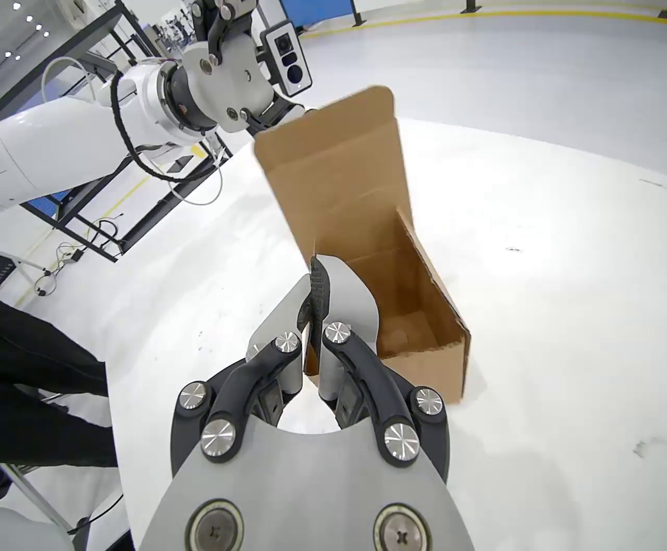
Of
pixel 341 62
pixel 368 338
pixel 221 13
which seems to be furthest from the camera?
pixel 341 62

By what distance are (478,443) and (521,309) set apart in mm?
106

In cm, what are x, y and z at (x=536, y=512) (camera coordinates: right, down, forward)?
(13.4, 14.4, 13.1)

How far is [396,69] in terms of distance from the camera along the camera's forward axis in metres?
1.87

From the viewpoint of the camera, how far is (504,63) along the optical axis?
1.40m

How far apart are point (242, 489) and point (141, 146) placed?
1.104ft

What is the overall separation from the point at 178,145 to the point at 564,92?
1.82 meters

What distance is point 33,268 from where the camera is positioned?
2.32 metres

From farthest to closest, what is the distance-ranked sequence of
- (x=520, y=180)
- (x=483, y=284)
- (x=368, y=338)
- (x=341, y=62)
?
(x=341, y=62)
(x=520, y=180)
(x=483, y=284)
(x=368, y=338)

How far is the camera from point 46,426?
1.715ft

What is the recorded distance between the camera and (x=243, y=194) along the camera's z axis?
46.2cm

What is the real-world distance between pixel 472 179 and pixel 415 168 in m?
0.07

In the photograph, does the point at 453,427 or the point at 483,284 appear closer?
the point at 453,427

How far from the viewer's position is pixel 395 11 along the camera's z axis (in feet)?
8.00

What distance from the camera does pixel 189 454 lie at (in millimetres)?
61

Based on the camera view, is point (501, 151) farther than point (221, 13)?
Yes

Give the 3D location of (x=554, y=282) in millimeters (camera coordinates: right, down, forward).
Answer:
(194, 8, 188)

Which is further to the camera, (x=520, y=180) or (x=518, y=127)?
(x=518, y=127)

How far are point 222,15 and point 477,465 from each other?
342 mm

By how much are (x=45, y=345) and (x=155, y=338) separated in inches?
17.56

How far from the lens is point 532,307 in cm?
18.7

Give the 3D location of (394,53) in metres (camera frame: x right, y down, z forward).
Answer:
(0.679, -1.901, 2.036)

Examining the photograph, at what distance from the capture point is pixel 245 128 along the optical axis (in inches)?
8.90
